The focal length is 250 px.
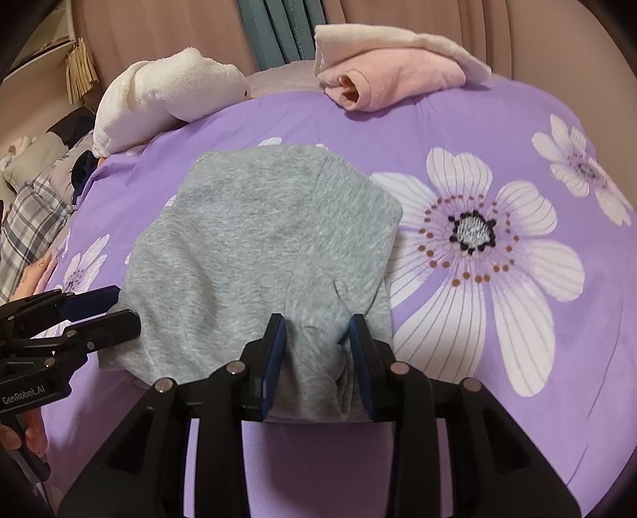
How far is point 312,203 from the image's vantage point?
0.540ft

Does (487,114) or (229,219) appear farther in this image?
(487,114)

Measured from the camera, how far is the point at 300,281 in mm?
138

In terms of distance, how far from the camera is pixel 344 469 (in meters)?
0.09

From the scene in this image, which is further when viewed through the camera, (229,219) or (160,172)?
(160,172)

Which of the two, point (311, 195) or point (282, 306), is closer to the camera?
point (282, 306)

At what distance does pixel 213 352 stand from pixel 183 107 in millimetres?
437

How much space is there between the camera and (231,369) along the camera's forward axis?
0.08 m

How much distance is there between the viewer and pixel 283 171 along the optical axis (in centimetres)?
17.6

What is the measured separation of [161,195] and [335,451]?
16.90 inches

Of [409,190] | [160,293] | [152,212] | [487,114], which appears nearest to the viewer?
[160,293]

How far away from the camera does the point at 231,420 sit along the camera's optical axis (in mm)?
55

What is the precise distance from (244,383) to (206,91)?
0.46 m

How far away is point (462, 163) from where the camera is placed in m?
0.23

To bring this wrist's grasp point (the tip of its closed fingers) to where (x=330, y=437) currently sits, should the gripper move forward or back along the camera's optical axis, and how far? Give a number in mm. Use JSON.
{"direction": "back", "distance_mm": 26}

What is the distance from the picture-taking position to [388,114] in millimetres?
280

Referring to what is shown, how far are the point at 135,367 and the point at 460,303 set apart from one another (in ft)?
0.68

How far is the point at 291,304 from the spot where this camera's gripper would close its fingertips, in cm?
2.1

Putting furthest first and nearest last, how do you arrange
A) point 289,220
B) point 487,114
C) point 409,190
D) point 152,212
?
point 152,212, point 487,114, point 409,190, point 289,220

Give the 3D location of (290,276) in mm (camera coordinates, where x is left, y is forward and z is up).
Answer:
(17, 144, -9)

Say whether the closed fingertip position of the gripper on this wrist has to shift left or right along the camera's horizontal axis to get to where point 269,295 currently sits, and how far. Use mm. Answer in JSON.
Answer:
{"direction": "left", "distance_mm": 30}

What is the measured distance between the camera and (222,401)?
0.06 metres

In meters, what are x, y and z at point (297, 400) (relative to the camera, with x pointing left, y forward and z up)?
(0.010, 0.098, -0.063)

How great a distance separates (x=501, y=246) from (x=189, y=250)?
236 mm

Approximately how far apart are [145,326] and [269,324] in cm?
8.2

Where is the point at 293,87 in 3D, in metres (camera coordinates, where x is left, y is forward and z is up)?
(0.061, 0.464, 0.407)

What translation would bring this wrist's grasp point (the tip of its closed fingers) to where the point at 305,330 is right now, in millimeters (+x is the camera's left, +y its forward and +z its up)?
(8, -14, 3)
